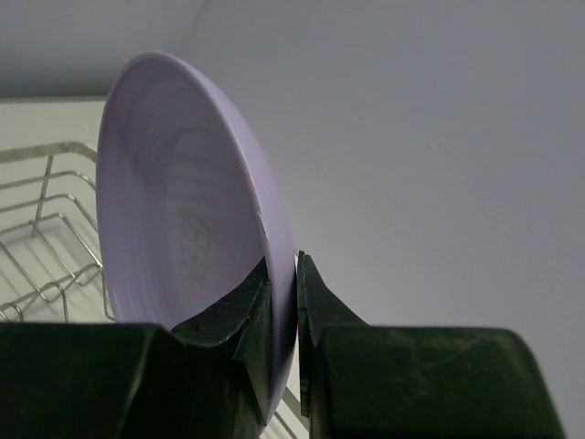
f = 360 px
Q1. Need to know if pixel (285, 230) is further from the camera than pixel (525, 120).
A1. No

Q2. Is the camera more than 80 cm away from pixel (291, 76)?
A2. No

Q3. Pixel (338, 217): less than 40 cm from camera?
A3. No

Q4. What's the distance between pixel (525, 120) and pixel (128, 349)? In centimeters, please. Just the number.
A4. 48.1

Q5. What's the depth to pixel (128, 349)? In centimeters, please. Just the number.
A5. 3.3

